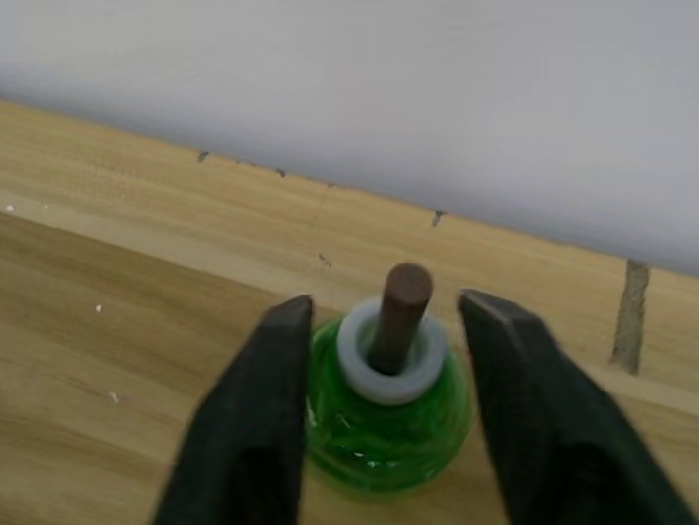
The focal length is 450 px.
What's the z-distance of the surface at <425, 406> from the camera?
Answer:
Roughly 9.6 centimetres from the viewpoint.
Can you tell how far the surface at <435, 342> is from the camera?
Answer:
Maybe 9.5 centimetres.
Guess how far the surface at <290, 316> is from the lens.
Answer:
The depth is 7.9 centimetres.
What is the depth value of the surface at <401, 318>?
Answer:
8.1 centimetres, roughly.
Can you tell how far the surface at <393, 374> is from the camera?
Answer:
Maybe 9.0 centimetres.
